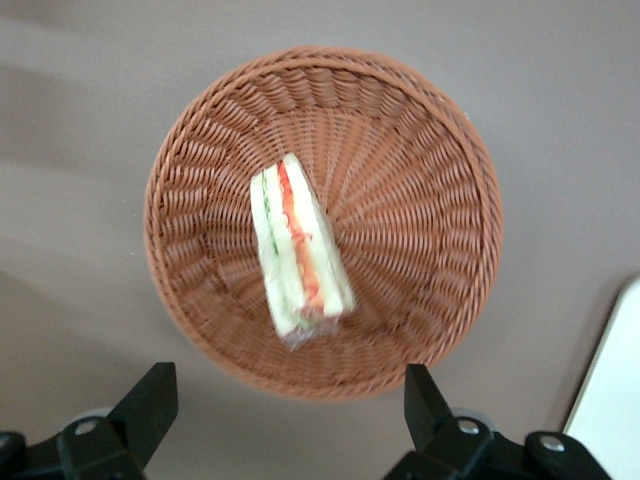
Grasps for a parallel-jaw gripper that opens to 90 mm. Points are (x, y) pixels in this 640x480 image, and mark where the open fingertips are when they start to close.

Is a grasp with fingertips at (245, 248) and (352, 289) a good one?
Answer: No

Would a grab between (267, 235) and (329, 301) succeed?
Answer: No

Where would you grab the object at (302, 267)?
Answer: [[247, 285], [348, 244]]

